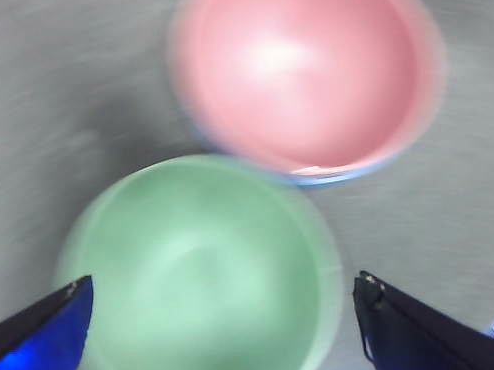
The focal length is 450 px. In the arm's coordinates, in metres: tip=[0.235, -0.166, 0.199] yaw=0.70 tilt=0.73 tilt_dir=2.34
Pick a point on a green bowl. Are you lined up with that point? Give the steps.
Green bowl: at (211, 261)
Where the gripper would land if lowered vertically: (242, 333)
Offset right in the picture ≈ -0.021 m
Offset up in the picture ≈ 0.050 m
Picture right, in the arm's axes = (cos(yaw), sin(yaw)) = (cos(0.70), sin(0.70)) = (0.765, 0.644)
Picture up, in the arm's axes = (-sin(yaw), cos(yaw)) = (-0.644, 0.765)
Move = offset right × picture right + offset up × picture up = -0.021 × (0.765, 0.644) + 0.050 × (-0.644, 0.765) = (-0.048, 0.025) m
New position = tip + move = (0.235, -0.166) + (-0.048, 0.025) = (0.187, -0.141) m
Distance to move = √((-0.048)² + 0.025²) = 0.054 m
Lined up (within 0.02 m)? 0.054 ≥ 0.02, so no
